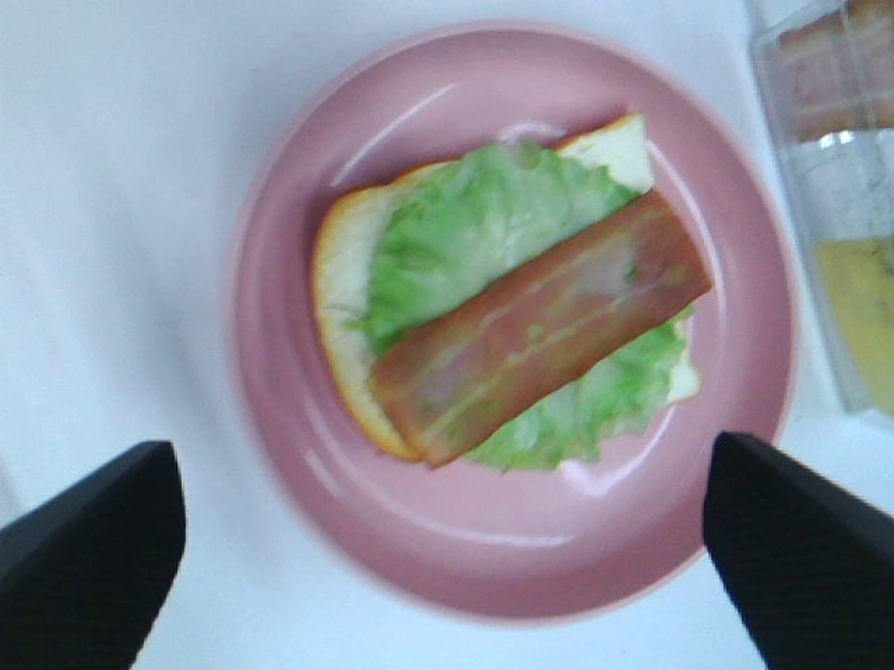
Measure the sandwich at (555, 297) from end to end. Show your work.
Actual size ≈ 13.1 cm
Opposite edges: (330, 368), (698, 253)
Size in pixels = √((698 - 330)² + (368 - 253)²) = 386 px
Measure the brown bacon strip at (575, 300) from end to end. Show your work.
Actual size ≈ 11.9 cm
Opposite edges: (393, 421), (683, 229)
Size in pixels = √((683 - 393)² + (421 - 229)²) = 348 px
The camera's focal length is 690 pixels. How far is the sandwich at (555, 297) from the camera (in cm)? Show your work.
Depth = focal length × actual size / size in pixels = 690 × 13.1 / 386 = 23.4 cm
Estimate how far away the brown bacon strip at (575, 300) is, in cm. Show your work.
Depth = focal length × actual size / size in pixels = 690 × 11.9 / 348 = 23.6 cm
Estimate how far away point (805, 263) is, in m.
0.30
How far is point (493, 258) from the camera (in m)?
0.23
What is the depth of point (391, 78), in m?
0.23
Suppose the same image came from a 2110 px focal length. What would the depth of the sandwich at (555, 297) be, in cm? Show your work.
Depth = focal length × actual size / size in pixels = 2110 × 13.1 / 386 = 71.6 cm
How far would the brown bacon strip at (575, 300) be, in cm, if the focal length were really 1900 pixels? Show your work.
Depth = focal length × actual size / size in pixels = 1900 × 11.9 / 348 = 65.0 cm
